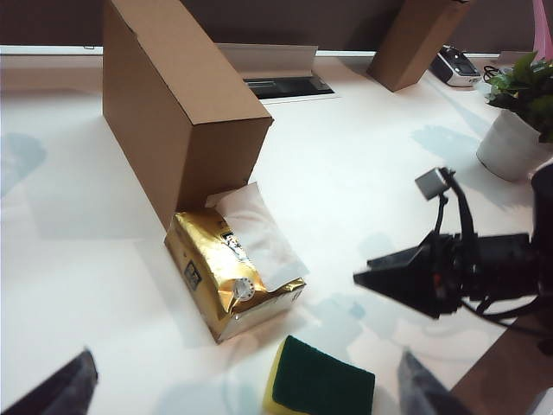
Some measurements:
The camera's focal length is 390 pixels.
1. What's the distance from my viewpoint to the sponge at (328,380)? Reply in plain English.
The sponge at (328,380) sits about 391 millimeters away.
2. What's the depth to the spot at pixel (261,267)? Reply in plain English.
I'd estimate 411 millimeters.
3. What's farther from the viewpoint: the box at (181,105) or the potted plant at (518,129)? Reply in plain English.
The potted plant is deeper.
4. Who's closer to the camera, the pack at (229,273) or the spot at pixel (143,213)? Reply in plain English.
It's the pack at (229,273).
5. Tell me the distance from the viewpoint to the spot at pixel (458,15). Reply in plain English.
Estimated at 930 millimeters.
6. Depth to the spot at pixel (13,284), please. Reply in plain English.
Roughly 371 millimeters.
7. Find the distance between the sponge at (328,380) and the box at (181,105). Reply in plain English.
I get 301 millimeters.
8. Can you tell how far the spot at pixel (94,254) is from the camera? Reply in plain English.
Around 422 millimeters.
